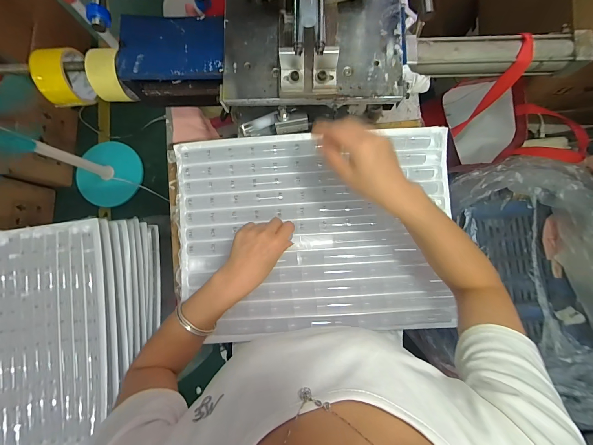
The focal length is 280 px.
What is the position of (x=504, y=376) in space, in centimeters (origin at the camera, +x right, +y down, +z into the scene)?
(17.7, 13.1, 23.6)

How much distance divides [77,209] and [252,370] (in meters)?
1.39

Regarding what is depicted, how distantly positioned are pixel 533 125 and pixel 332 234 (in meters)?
0.67

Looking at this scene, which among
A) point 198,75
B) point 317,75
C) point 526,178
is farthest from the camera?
point 526,178

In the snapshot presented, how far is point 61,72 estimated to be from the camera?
18.53 inches

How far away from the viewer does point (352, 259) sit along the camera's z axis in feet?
1.53

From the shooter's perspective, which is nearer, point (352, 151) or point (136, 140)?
point (352, 151)

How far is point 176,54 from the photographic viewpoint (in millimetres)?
419

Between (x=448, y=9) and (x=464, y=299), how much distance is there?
1.01 meters

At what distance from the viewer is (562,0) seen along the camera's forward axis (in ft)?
1.91

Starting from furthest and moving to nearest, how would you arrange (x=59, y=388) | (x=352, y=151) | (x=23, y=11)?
1. (x=23, y=11)
2. (x=59, y=388)
3. (x=352, y=151)

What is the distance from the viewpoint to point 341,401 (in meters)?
0.21

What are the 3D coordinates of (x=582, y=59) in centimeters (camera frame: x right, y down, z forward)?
(43.9, -25.0, 42.3)

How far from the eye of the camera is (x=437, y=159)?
1.552 ft

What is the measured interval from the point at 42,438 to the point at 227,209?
1.974 feet

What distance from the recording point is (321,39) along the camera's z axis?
33.5 centimetres

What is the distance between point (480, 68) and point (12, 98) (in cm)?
137.0

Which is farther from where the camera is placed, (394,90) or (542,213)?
(542,213)

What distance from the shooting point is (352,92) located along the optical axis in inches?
15.03

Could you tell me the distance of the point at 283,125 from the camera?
452mm

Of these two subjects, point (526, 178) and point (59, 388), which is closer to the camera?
point (59, 388)

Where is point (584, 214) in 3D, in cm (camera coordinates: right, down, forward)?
(65.2, -1.8, 62.7)

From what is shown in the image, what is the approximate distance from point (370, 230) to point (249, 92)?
28.2 centimetres
